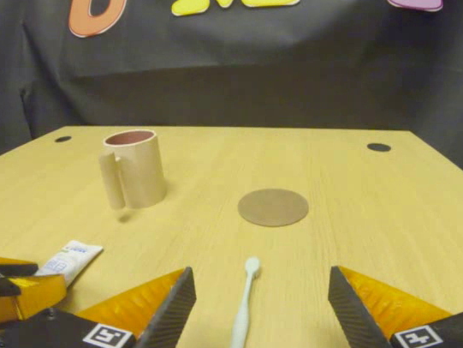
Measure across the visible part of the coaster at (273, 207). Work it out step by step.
Physical size ≈ 9.1 cm
Edge pixels: (238, 207), (308, 207)
Size in the image = 308 - 238 = 70 px
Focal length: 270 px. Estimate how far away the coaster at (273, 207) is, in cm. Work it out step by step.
Depth = focal length * physical size / size in the image = 270 * 9.1 / 70 = 35.1 cm
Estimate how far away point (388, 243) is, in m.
0.268
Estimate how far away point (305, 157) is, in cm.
52.3
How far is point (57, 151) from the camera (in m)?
0.560
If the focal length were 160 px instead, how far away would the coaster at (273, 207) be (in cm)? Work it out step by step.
Depth = focal length * physical size / size in the image = 160 * 9.1 / 70 = 20.8 cm
